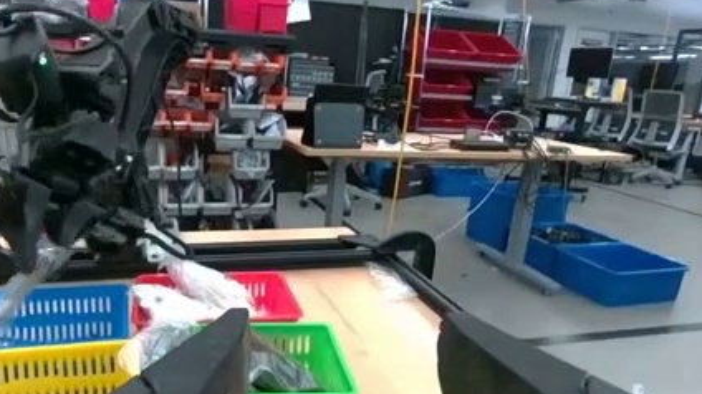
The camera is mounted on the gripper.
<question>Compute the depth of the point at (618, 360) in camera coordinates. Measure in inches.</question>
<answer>About 91.3 in from the camera.</answer>
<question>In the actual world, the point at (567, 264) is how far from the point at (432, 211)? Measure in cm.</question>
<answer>Around 124.2 cm, point to point.</answer>
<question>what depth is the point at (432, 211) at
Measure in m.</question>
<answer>Approximately 4.130 m.</answer>
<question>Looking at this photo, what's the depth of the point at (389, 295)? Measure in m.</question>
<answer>Its depth is about 0.678 m.</answer>
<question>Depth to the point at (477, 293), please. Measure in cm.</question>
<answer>Close to 286.8 cm.</answer>
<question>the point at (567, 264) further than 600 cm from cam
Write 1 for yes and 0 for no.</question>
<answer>0</answer>
